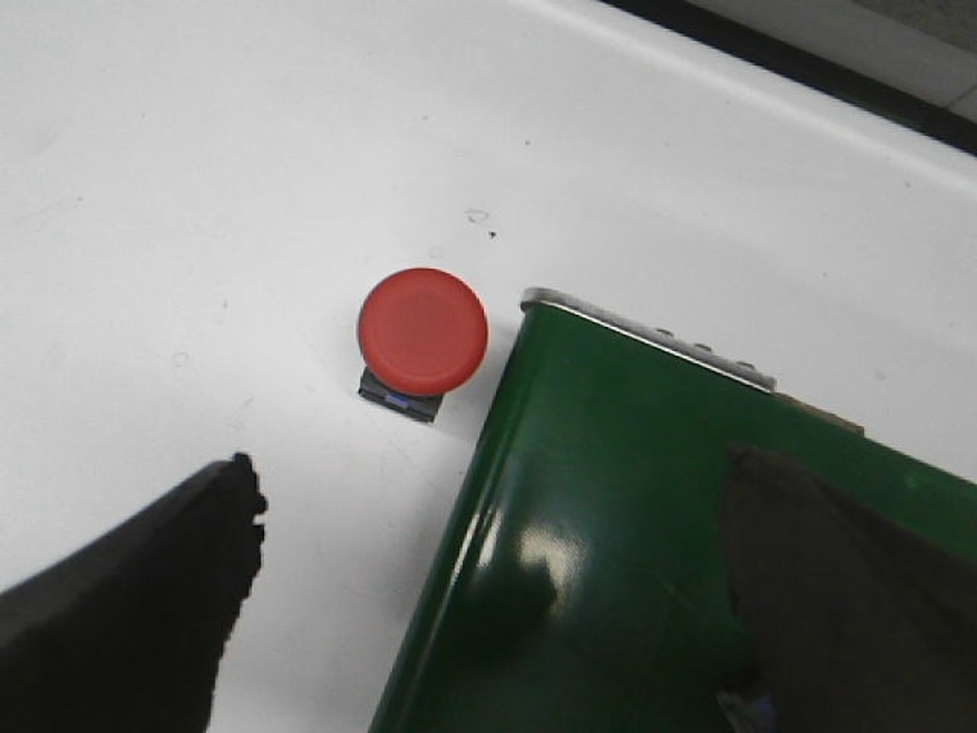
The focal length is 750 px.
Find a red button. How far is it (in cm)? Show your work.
Pixel: (422, 332)
Edges: (357, 332), (487, 332)
Apparent span = 487 - 357 = 130 px
True span: about 3.8 cm
Depth = focal length * true span / apparent span = 750 * 3.8 / 130 = 21.9 cm
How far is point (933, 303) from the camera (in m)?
0.326
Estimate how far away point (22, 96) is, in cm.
29.2
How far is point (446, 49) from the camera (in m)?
0.322
